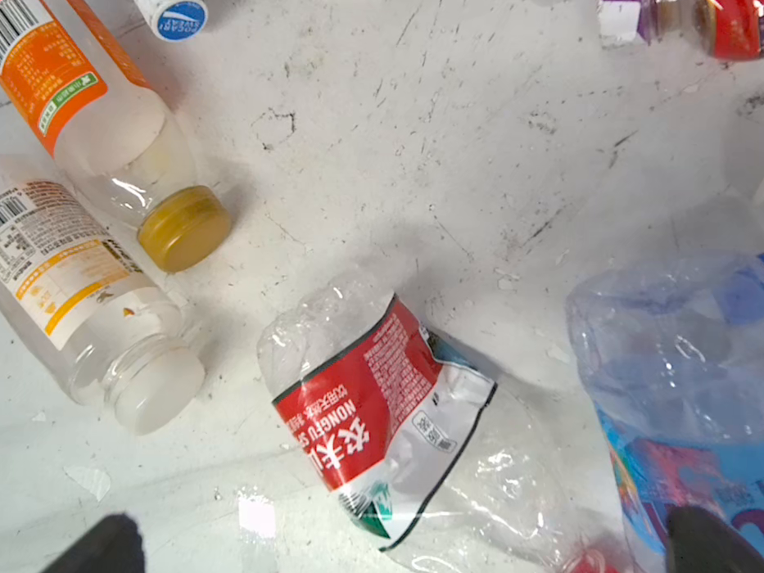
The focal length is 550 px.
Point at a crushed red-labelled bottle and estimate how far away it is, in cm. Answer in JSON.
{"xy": [435, 461], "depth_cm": 20.5}
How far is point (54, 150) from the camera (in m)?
0.261
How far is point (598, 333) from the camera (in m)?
0.169
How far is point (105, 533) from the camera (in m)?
0.088
